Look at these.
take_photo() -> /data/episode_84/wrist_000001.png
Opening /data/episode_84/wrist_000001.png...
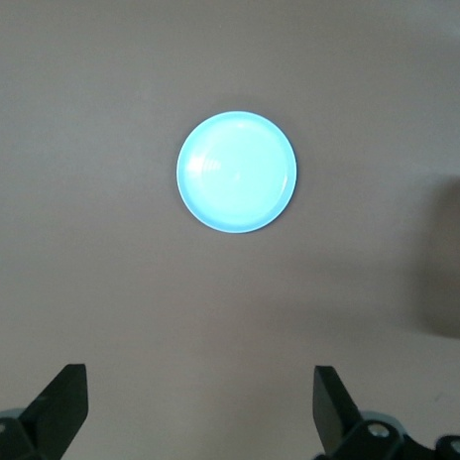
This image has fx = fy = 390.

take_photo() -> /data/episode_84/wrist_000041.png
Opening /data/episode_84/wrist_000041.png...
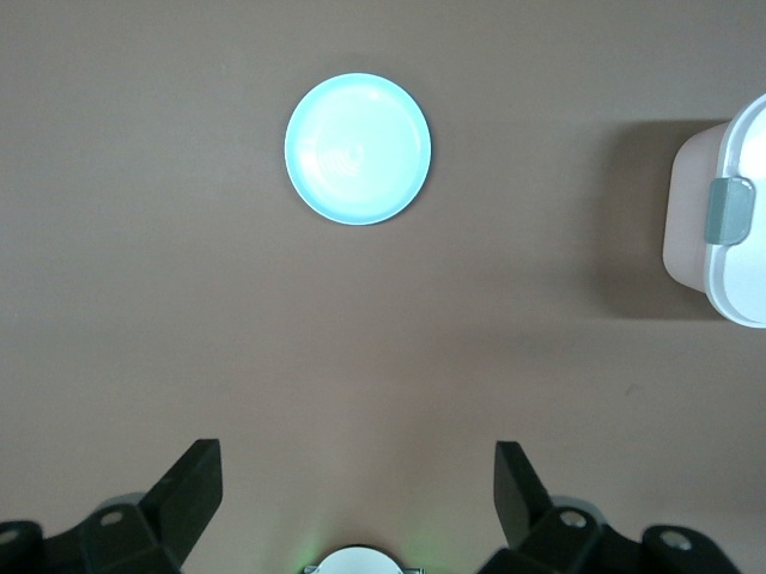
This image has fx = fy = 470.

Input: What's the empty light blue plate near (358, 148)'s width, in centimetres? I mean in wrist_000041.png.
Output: about 18.7 centimeters
